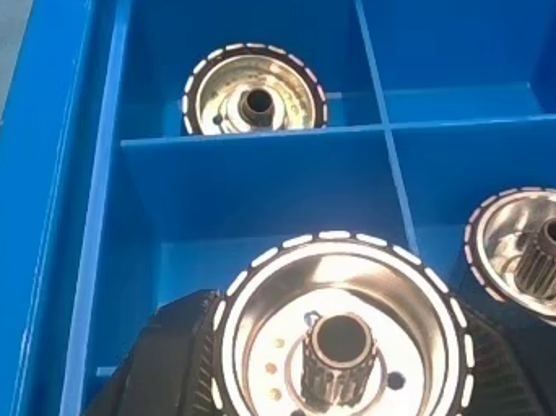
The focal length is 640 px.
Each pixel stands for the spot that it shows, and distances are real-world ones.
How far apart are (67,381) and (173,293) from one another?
0.180 ft

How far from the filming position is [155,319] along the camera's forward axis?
0.086 metres

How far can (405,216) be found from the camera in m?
0.126

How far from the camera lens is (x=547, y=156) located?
145 mm

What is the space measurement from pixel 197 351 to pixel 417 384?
3.1cm

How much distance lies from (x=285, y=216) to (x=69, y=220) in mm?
59

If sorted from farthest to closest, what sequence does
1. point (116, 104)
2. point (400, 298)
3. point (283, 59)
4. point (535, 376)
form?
point (283, 59), point (116, 104), point (400, 298), point (535, 376)

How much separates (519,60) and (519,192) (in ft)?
0.191

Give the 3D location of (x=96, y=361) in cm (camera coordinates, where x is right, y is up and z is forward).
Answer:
(-2.9, -2.5, 10.1)

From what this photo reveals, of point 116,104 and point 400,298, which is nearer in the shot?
point 400,298

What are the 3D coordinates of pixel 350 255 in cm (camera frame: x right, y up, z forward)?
(1.1, -0.7, 9.7)

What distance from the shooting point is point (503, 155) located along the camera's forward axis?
144 millimetres

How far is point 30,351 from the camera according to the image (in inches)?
3.49

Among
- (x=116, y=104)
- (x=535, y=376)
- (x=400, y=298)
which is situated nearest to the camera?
(x=535, y=376)

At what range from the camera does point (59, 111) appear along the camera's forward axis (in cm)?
11.7

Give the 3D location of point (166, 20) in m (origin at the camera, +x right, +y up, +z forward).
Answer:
(-0.029, 0.048, 0.166)

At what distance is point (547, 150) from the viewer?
144 mm

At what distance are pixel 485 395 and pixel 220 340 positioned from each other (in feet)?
0.119

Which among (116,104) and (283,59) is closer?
(116,104)

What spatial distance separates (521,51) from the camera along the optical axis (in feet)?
0.592

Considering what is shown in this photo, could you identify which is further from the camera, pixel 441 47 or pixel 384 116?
pixel 441 47

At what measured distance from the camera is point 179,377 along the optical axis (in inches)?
2.89
